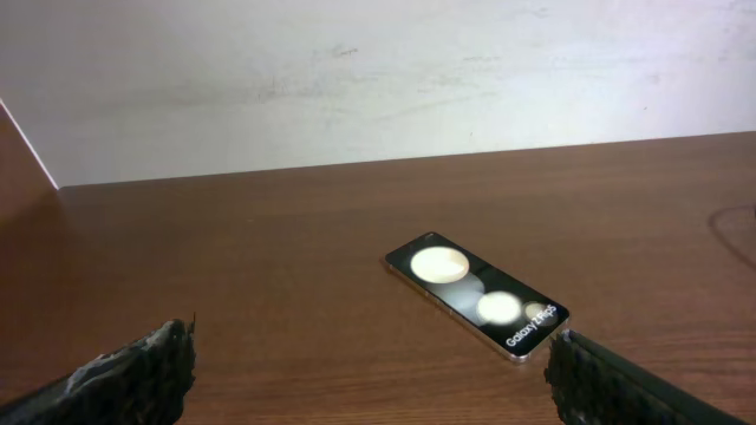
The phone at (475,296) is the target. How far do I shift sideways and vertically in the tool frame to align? Right: 8.5 cm; down: 14.1 cm
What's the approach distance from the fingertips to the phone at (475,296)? Approx. 19.9 cm
